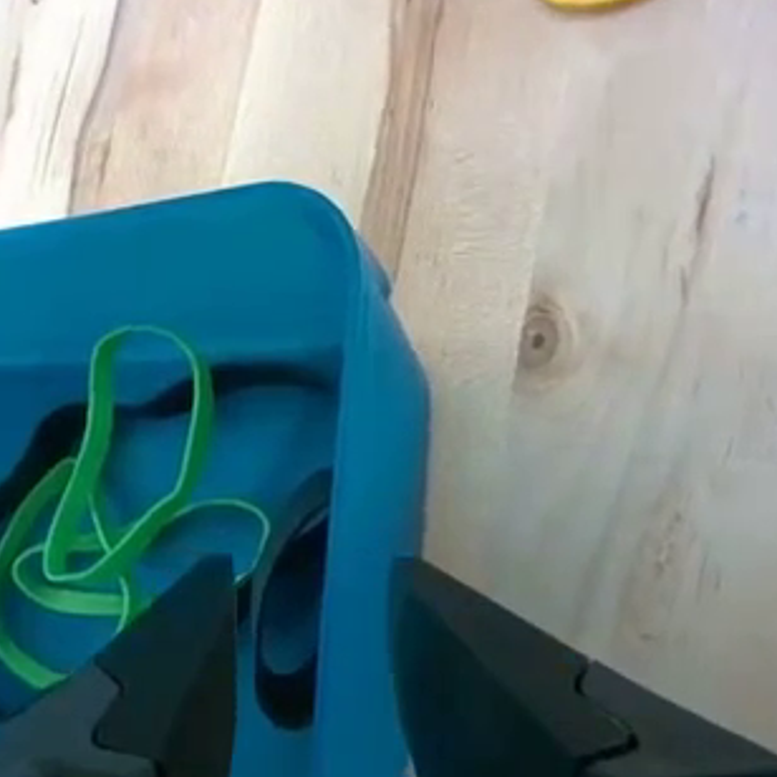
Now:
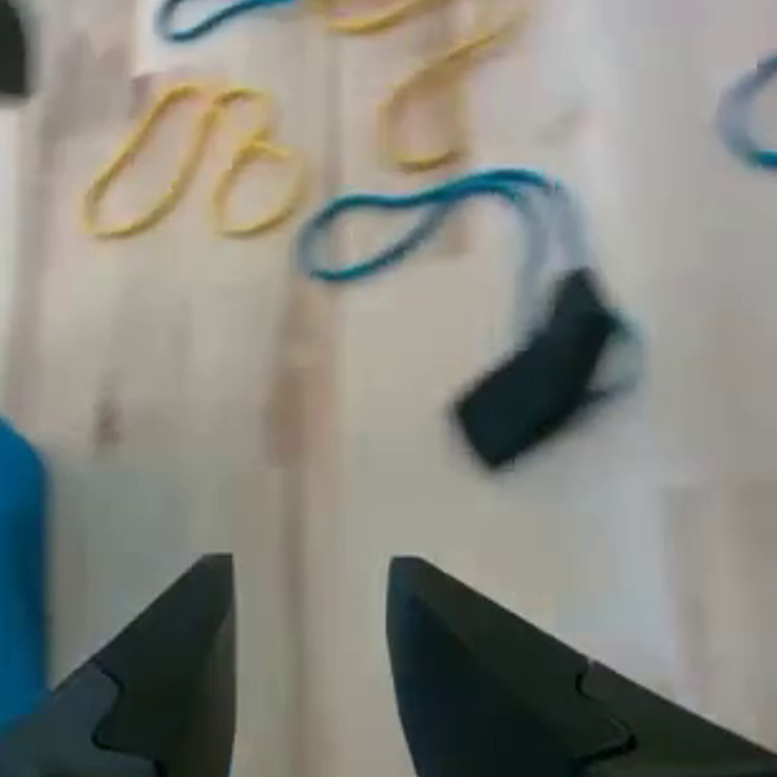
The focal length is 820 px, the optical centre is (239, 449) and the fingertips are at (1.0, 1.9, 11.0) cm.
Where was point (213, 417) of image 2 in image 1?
[754, 368]
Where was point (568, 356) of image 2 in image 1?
out of view
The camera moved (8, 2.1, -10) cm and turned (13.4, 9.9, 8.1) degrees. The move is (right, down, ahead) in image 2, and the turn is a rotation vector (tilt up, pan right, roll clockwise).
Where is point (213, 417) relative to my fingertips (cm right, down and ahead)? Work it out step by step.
Same point in image 1: (754, 368)
Lens distortion: small
Corrected for the turn = (754, 368) rotated by (-13.4, -9.9, -8.1) degrees = (571, 503)
Parallax in x = 571 - 213 = 358 px
Pixels from centre = 571 - 239 = 332 px
Depth = (focal length · move right - pixels from centre · move ahead) / parallax = (820 · 8 - 332 · (-10)) / 358 = (6560 - (-3320)) / 358 = 9880 / 358 = 27.6 cm
Right of the camera = (x - centre x) · depth / focal length = (213 - 239) · 27.6 / 820 = -0.9 cm
Down from the camera = (y - centre y) · depth / focal length = (417 - 449) · 27.6 / 820 = -1.1 cm
From the fingertips = (right, down, depth) - fingertips = (-0.9, -1.1, 27.6) - (1.0, 1.9, 11.0) = (-1.9, -3.0, 16.6) cm
If I closed now, would that point be between the fingertips? no
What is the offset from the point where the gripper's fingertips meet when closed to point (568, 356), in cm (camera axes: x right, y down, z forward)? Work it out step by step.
Same point in image 1: out of view, so can't triangulate
Estimated depth ≈ 22.1 cm
Right of the camera = (x - centre x) · depth / focal length = (568 - 239) · 22.1 / 820 = 8.9 cm
Down from the camera = (y - centre y) · depth / focal length = (356 - 449) · 22.1 / 820 = -2.5 cm
From the fingertips = (right, down, depth) - fingertips = (8.9, -2.5, 22.1) - (1.0, 1.9, 11.0) = (7.9, -4.4, 11.1) cm
If I closed now, would that point be between the fingertips? no
